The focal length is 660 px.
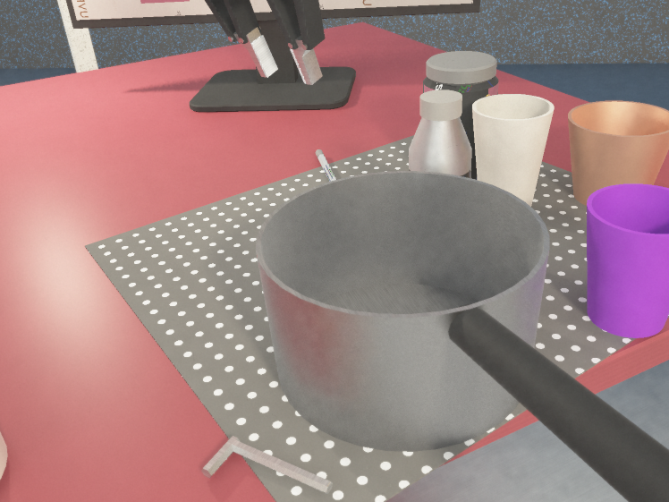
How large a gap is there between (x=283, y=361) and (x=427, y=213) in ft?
0.51

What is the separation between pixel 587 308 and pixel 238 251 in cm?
28.3

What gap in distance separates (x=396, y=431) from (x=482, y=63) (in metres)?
0.38

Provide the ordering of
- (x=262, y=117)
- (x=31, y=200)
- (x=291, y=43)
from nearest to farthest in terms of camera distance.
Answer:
1. (x=291, y=43)
2. (x=31, y=200)
3. (x=262, y=117)

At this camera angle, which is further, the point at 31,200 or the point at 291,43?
the point at 31,200

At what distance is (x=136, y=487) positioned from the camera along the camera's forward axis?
1.185 ft

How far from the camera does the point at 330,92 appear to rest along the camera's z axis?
902 millimetres

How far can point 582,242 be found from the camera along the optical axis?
54.6cm

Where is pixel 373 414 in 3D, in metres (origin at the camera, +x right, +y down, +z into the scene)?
(0.021, 0.088, 0.357)

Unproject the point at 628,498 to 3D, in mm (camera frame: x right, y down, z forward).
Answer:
(95, 80, 213)

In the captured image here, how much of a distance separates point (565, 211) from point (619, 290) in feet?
0.60

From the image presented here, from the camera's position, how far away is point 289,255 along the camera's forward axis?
0.44 meters

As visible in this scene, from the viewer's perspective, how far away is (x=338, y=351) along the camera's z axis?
1.117 ft

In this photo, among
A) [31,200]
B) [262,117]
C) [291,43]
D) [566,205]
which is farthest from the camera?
[262,117]

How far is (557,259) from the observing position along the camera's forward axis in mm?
526

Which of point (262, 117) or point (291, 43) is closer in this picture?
point (291, 43)

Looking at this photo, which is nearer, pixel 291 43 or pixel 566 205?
pixel 291 43

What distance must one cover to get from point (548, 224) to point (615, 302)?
158 millimetres

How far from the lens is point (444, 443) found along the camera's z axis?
1.205 feet

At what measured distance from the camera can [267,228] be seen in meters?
0.41

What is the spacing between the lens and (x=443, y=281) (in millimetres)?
492

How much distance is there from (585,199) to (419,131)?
0.20 meters

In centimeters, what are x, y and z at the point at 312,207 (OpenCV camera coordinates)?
(-1.5, -3.0, 45.0)
